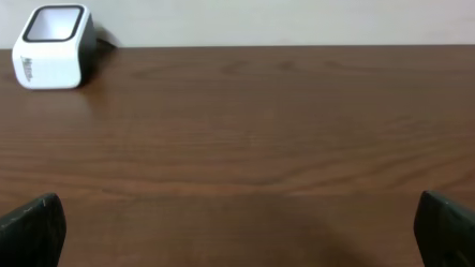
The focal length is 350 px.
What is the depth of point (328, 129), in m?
0.403
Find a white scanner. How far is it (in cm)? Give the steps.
Location: (53, 47)
Endpoints: (13, 47), (95, 47)
Size in the image = 95 - 13 = 82 px
Physical size: about 10.9 cm
Depth = focal length * physical size / size in the image = 350 * 10.9 / 82 = 46.5 cm
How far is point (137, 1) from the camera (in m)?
0.567
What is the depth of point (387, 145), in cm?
37.8
